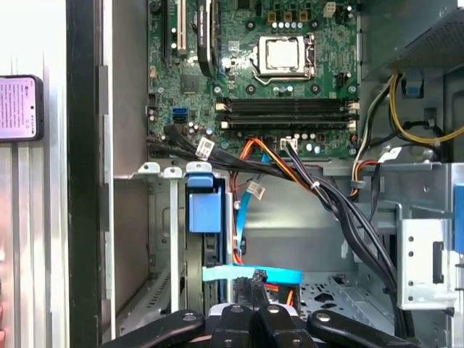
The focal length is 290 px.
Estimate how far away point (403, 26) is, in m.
0.26
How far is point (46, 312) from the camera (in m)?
0.36
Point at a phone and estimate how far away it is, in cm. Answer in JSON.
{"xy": [22, 90], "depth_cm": 34.2}
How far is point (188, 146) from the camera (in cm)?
27.5
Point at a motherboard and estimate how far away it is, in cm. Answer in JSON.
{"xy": [242, 70], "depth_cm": 33.6}
